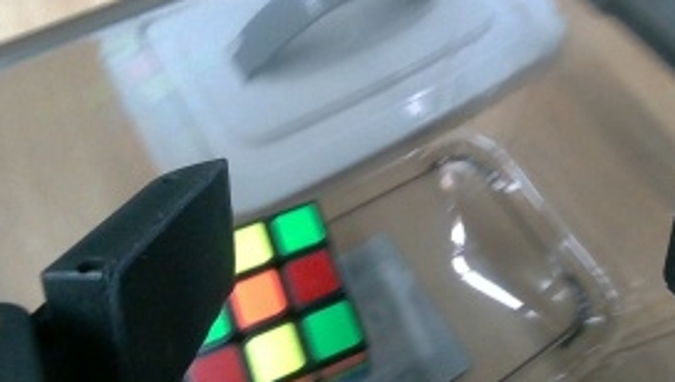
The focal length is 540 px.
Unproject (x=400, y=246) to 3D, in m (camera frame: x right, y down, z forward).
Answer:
(0.030, 0.026, 0.252)

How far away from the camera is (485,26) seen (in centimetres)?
31.5

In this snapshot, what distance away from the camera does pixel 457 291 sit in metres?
0.240

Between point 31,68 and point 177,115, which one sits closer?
point 177,115

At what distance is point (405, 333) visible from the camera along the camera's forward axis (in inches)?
9.14

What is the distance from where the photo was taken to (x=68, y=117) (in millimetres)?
303

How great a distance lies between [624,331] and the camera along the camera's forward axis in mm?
225

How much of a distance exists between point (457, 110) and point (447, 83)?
1.9 cm

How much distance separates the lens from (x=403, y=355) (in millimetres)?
228

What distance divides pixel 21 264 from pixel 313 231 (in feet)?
0.494

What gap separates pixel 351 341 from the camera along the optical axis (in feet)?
0.603

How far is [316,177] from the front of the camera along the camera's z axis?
27.3cm

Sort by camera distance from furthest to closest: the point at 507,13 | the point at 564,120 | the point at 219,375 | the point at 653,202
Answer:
the point at 507,13, the point at 564,120, the point at 653,202, the point at 219,375

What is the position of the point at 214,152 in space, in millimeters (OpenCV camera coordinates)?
(-62, -20, 283)

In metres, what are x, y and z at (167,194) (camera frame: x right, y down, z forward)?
(-0.024, 0.000, 0.081)

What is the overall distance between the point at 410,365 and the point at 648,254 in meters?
0.124

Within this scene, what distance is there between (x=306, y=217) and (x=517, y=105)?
150 millimetres

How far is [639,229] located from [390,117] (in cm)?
13.6

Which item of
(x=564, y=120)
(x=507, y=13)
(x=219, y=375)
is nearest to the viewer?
(x=219, y=375)

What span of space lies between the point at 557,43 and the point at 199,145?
0.212m

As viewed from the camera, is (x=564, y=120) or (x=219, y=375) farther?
(x=564, y=120)

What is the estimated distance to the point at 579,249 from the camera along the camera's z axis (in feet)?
0.802

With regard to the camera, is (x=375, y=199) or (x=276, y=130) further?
(x=276, y=130)
